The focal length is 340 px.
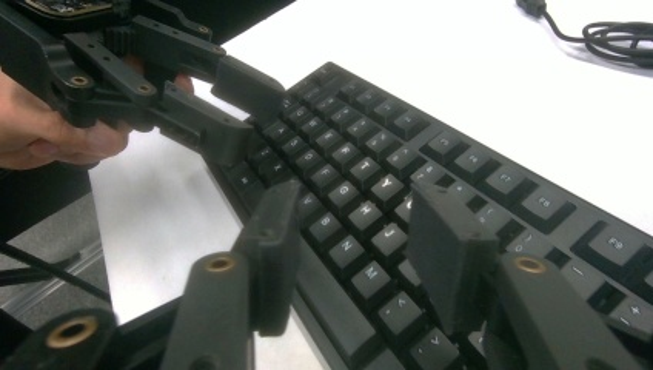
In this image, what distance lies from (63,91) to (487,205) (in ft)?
0.600

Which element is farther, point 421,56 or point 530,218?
point 421,56

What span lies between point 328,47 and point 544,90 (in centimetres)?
19.3

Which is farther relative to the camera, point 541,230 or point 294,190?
point 541,230

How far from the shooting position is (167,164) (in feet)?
0.921

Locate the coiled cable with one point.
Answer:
(609, 34)

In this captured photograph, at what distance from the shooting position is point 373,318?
0.141 m

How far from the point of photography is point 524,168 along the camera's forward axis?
15.9 centimetres

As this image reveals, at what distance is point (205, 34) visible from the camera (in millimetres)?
202

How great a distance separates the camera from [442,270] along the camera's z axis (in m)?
0.080

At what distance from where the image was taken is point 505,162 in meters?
0.165

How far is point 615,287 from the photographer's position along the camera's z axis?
119 millimetres

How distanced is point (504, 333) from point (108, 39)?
0.213 m

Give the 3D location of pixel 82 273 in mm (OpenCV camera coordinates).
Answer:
(-817, 298, 1115)

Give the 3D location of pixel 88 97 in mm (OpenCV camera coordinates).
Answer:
(-95, -35, 132)

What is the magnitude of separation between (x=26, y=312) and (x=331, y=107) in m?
1.374

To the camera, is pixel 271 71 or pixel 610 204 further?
pixel 271 71

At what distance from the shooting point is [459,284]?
0.074 m
